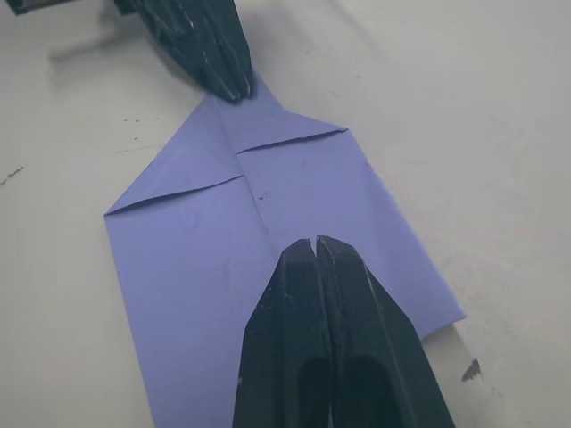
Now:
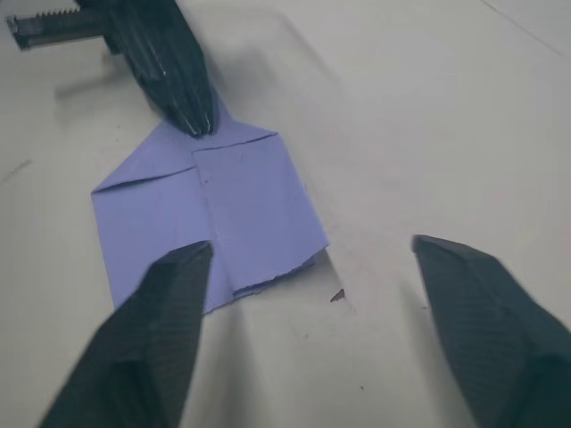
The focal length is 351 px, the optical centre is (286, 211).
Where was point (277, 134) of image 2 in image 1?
[347, 130]
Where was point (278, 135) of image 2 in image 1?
[349, 132]
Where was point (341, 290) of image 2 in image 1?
[473, 361]
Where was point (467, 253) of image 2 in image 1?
on the gripper
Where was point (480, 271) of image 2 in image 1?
on the gripper
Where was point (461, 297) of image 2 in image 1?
on the gripper
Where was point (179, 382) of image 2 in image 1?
on the gripper
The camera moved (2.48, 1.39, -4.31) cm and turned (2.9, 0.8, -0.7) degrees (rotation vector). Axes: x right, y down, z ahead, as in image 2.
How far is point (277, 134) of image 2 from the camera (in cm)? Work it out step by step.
In image 1: (347, 130)
Lens distortion: small
Corrected for the turn = (347, 130) rotated by (-2.9, -0.8, 0.7) degrees = (342, 149)
Parallax in x = 342 − 277 = 65 px
Pixels from centre = 342 − 286 = 56 px
Depth = (focal length × move right − pixels from centre × move ahead) ÷ parallax = (351 × 2.48 − 56 × (-4.31)) ÷ 65 = (870.48 − (-241.36)) ÷ 65 = 1111.84 ÷ 65 = 17.1 cm
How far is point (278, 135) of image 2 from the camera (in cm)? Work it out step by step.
In image 1: (349, 132)
Lens distortion: small
Corrected for the turn = (349, 132) rotated by (-2.9, -0.8, 0.7) degrees = (344, 151)
Parallax in x = 344 − 278 = 66 px
Pixels from centre = 344 − 286 = 58 px
Depth = (focal length × move right − pixels from centre × move ahead) ÷ parallax = (351 × 2.48 − 58 × (-4.31)) ÷ 66 = (870.48 − (-249.98)) ÷ 66 = 1120.46 ÷ 66 = 17.0 cm
